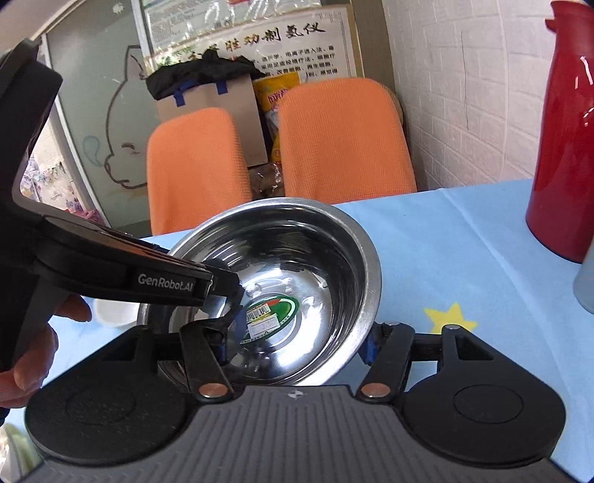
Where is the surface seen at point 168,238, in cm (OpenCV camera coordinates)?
(-20.3, -0.7, 40.4)

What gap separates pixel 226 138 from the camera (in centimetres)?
71.6

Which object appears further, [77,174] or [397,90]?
[77,174]

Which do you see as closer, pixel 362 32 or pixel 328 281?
pixel 328 281

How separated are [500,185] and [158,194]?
0.90 metres

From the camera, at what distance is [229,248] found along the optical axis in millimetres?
181

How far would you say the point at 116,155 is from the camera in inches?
49.81

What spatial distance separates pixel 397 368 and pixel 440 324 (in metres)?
0.17

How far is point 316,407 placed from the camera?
5.1cm

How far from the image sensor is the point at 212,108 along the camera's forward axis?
0.72 m

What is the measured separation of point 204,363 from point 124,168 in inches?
64.27

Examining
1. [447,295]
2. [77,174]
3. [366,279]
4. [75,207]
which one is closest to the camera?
[366,279]

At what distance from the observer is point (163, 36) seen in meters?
0.89

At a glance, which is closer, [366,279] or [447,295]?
[366,279]

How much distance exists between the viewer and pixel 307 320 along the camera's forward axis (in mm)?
154

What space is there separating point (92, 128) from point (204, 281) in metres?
1.67

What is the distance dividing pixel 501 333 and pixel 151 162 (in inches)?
37.14

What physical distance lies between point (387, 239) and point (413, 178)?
1.761ft

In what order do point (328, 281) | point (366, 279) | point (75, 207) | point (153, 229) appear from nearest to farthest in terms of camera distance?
1. point (366, 279)
2. point (328, 281)
3. point (153, 229)
4. point (75, 207)

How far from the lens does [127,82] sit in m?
1.03

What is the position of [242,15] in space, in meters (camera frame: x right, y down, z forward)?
(-0.233, -0.960, 0.863)

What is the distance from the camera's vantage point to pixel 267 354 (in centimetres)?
14.3

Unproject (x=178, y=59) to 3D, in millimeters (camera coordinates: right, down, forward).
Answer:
(-538, -829, 966)
